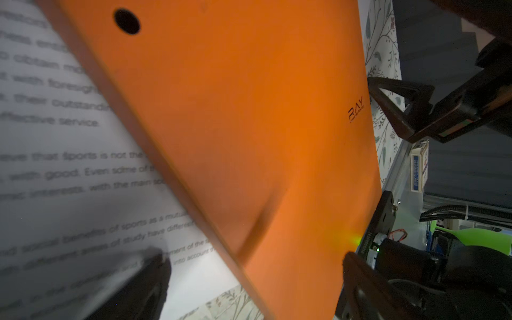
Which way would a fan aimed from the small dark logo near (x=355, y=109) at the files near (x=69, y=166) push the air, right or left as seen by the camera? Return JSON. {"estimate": "left"}
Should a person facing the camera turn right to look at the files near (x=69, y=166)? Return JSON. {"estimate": "yes"}
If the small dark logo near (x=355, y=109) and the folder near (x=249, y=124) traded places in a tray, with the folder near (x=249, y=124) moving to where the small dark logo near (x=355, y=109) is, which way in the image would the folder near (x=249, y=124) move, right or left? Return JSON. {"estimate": "right"}
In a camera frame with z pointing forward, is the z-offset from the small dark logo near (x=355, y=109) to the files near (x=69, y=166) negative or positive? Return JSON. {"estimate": "negative"}
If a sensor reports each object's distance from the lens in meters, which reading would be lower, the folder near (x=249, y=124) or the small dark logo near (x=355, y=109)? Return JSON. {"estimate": "the folder"}
